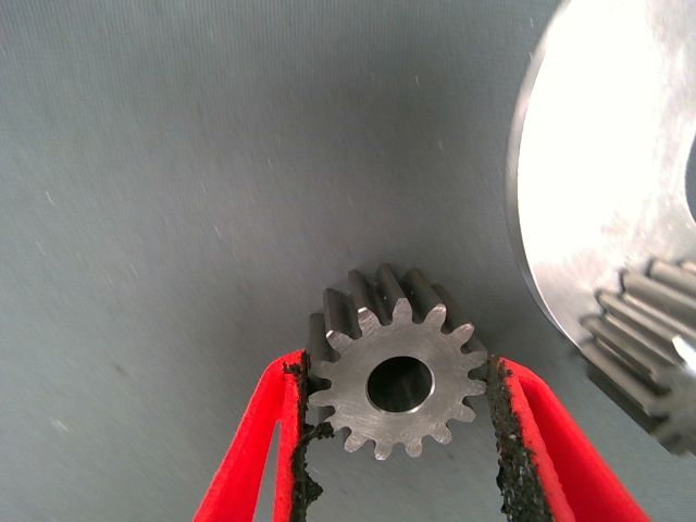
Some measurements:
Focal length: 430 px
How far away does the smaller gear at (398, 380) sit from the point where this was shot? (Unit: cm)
10.5
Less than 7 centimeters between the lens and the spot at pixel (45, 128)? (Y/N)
N
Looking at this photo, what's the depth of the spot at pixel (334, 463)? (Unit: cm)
13.8
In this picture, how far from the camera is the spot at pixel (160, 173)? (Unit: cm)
10.6
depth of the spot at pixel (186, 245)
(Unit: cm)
11.2
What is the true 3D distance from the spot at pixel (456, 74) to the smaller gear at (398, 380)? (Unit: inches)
3.1
